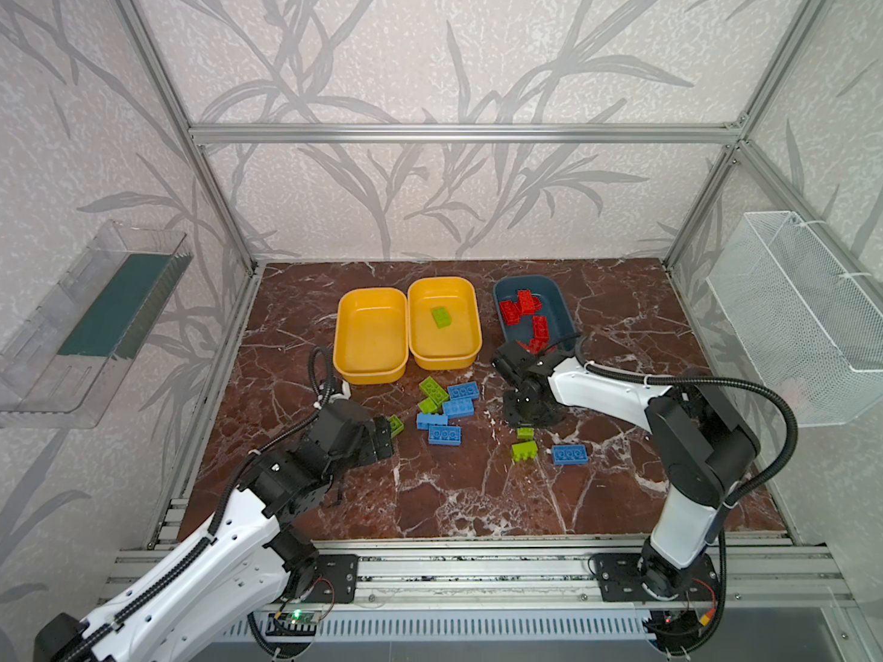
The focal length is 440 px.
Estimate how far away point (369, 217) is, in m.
1.16
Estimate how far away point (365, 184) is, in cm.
108.7
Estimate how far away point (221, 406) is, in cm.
95.9
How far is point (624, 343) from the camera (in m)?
1.07
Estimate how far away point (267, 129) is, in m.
0.96
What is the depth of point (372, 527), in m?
0.81
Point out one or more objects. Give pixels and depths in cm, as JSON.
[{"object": "red lego", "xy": [511, 310], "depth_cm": 109.3}, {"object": "green lego", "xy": [442, 318], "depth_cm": 110.0}, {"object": "blue lego", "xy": [456, 406], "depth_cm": 93.8}, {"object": "blue lego", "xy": [459, 392], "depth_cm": 96.2}, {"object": "green lego", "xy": [435, 395], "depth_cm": 95.3}, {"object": "white wire mesh basket", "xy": [832, 367], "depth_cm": 62.2}]
